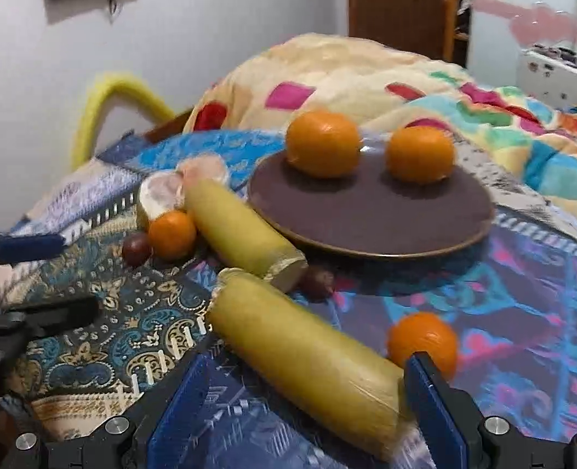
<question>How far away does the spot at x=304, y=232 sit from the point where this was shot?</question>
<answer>223 millimeters</answer>
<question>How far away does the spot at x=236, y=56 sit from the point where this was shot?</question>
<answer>1671 millimeters</answer>
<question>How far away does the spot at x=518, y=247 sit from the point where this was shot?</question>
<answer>215 millimeters</answer>
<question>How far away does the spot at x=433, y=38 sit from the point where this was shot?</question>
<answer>2062 millimeters</answer>
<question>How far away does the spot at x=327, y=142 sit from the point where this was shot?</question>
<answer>264 millimeters</answer>
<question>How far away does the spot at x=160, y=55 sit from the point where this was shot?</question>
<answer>1269 millimeters</answer>
